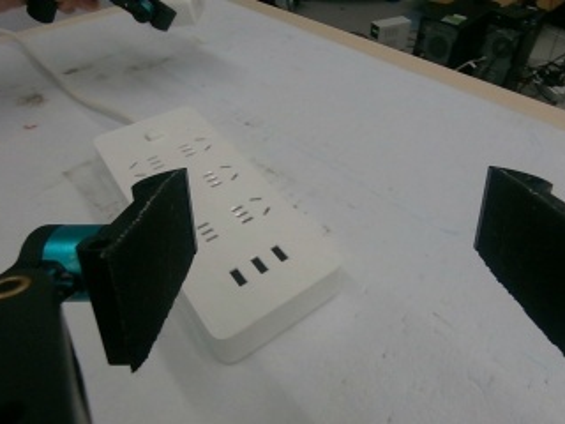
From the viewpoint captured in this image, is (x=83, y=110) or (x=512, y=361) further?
(x=83, y=110)

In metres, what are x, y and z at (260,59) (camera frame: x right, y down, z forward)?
(-0.026, -0.188, 0.473)

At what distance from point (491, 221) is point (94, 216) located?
27.5cm

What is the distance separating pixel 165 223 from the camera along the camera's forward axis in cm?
9.5

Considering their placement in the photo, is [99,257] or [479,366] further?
[479,366]

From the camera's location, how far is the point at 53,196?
31.0cm

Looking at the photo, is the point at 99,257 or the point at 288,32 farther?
the point at 288,32

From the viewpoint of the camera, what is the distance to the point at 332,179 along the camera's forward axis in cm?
31.4

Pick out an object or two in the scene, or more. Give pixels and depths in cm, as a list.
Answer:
- power strip [214, 219]: 24.7 cm

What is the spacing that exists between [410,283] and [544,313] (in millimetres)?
164

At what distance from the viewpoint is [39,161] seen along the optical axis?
1.122 feet

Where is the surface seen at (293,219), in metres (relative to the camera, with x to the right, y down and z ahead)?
(0.008, 0.005, 0.244)

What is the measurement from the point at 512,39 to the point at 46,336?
1.816 meters

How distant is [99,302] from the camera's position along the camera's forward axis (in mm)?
73

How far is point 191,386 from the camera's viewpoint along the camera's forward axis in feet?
0.672

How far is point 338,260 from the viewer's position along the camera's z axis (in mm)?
220

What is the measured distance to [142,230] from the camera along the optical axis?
83 mm

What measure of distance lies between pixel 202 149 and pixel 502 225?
24.0cm
